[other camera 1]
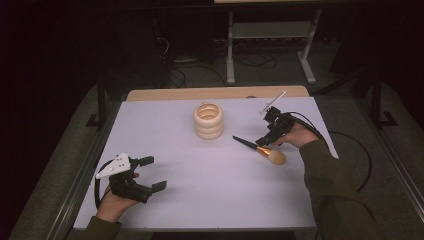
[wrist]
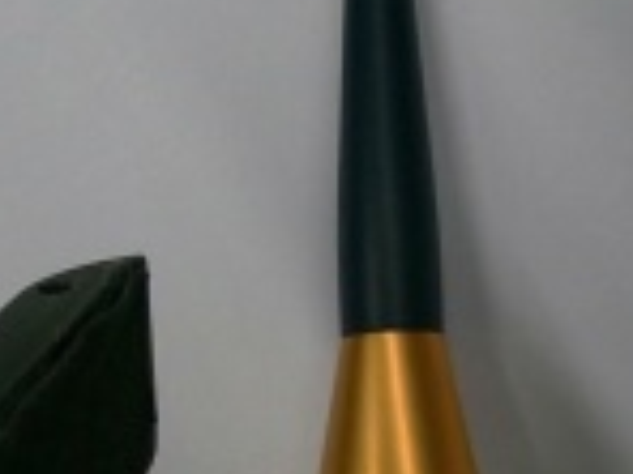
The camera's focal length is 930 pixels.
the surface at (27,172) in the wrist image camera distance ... 178 mm
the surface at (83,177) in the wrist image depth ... 176 mm
